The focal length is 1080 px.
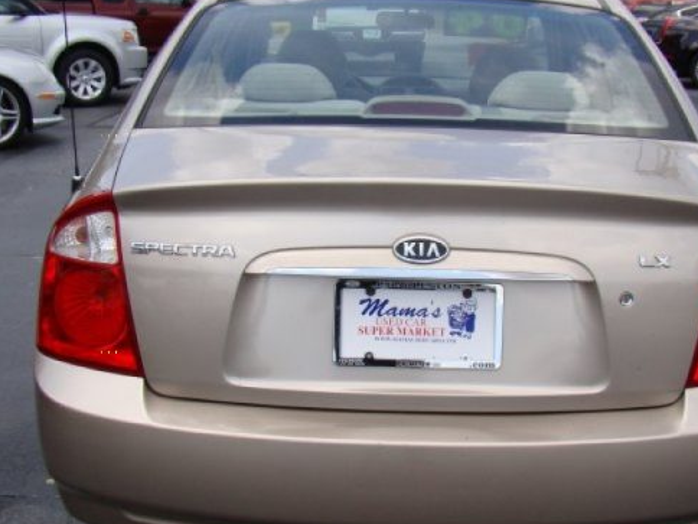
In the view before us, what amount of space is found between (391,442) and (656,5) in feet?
87.0

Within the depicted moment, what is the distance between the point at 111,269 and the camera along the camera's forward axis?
7.87ft

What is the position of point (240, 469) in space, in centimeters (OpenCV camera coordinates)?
(-23, 44, 229)

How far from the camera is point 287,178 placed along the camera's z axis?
2.36 m

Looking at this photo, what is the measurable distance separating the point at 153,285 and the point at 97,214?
23cm

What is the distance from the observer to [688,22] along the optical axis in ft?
58.3

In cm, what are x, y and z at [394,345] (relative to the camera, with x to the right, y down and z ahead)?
(10, 18, 231)

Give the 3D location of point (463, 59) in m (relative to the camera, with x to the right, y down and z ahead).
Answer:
(0.35, -0.62, 3.31)

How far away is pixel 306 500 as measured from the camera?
2283 millimetres

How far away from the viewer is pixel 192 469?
2310 millimetres

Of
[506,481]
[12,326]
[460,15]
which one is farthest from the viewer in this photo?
[12,326]

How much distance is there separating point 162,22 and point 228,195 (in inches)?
585

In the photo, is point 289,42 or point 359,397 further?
point 289,42

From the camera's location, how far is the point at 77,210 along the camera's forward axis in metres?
2.49

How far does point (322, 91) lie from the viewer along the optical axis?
3.04 m

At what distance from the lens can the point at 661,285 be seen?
90.9 inches

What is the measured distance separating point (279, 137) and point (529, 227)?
704mm

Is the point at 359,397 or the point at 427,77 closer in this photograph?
the point at 359,397

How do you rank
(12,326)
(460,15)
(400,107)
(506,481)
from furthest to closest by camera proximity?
(12,326) > (460,15) > (400,107) > (506,481)

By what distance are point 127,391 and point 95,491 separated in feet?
0.80

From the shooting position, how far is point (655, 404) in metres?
2.36

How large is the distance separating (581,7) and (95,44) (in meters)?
11.2

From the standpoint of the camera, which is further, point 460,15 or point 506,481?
point 460,15
